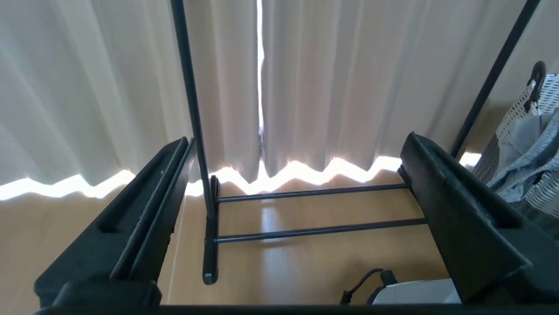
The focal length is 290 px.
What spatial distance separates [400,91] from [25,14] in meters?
1.04

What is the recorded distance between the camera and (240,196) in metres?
1.02

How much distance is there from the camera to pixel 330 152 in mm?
1060

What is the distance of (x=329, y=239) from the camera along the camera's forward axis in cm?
89.6

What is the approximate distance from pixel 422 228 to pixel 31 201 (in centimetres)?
133.0

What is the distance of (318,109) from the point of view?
3.023 feet

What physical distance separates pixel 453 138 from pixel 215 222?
91.0cm

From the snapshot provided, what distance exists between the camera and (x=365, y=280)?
0.80 metres

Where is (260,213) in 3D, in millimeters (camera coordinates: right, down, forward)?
(-53, 198, 977)

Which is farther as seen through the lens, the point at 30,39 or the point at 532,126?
the point at 30,39

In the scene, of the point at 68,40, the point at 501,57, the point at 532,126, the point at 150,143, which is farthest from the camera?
the point at 150,143

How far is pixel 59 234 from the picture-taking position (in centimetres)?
90.4

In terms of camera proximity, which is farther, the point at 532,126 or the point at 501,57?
the point at 501,57

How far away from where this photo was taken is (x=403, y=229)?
926mm

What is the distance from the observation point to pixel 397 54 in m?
0.81

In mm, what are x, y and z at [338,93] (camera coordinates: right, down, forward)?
(192, -189, 896)

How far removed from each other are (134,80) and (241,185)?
0.49 m

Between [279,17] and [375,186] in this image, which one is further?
[375,186]

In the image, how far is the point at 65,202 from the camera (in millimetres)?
1003

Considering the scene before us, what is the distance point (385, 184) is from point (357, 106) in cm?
33.0

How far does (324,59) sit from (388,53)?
182mm

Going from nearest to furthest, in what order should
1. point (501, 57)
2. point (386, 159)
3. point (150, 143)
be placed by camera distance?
point (501, 57) < point (150, 143) < point (386, 159)

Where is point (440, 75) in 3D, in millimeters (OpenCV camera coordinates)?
(513, -244, 898)
